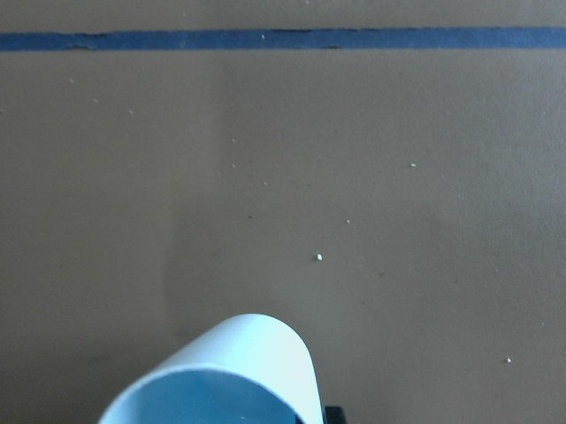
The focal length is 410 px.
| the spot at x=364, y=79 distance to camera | 8.1 inches |
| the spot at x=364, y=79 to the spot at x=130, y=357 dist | 7.6 inches |
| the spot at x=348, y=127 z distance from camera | 8.1 inches |
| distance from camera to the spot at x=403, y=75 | 8.0 inches |
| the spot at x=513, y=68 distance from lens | 7.8 inches |
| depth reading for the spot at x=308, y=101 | 8.2 inches |
